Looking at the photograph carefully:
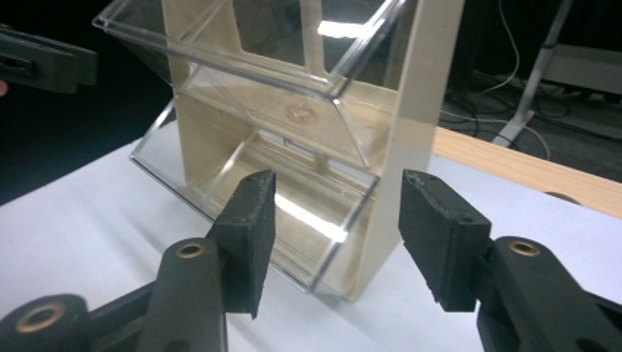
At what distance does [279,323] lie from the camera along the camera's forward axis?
275 mm

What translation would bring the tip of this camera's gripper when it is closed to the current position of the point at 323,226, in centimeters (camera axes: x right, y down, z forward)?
(0.5, 4.9, 23.3)

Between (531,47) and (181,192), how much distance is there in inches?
69.79

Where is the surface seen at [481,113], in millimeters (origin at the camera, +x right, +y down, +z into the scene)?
(890, -321, 1647)

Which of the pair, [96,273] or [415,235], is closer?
[415,235]

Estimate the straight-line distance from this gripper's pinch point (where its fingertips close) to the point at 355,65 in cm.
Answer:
7.0

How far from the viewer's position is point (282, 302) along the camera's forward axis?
289mm

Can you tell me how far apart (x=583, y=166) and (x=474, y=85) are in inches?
29.39

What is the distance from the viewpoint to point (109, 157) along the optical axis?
48.9cm

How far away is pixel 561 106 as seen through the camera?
1642 mm

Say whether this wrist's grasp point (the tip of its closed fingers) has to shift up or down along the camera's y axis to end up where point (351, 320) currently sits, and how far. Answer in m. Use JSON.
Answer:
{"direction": "down", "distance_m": 0.117}

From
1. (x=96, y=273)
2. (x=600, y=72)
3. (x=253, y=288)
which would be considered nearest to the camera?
(x=253, y=288)

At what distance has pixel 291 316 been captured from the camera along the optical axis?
279mm

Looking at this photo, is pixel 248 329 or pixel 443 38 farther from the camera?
pixel 248 329

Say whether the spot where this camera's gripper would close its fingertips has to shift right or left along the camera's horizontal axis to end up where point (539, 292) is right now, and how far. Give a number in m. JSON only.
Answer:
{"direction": "right", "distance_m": 0.031}

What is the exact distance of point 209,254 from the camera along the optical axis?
6.7 cm

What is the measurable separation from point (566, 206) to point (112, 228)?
20.40 inches

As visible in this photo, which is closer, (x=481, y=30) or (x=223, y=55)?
(x=223, y=55)

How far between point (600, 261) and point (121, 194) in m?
0.539

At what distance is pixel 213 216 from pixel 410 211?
0.207 meters

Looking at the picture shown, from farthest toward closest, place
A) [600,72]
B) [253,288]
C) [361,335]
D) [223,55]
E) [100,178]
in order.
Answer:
[600,72] → [100,178] → [361,335] → [223,55] → [253,288]

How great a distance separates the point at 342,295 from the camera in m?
0.285

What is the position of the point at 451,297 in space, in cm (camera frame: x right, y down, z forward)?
(3.4, 2.9, 7.6)

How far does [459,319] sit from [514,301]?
0.246 meters

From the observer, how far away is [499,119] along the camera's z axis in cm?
159.5

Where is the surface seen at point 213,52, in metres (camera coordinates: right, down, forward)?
(-0.063, -0.080, 0.205)

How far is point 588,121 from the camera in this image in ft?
5.030
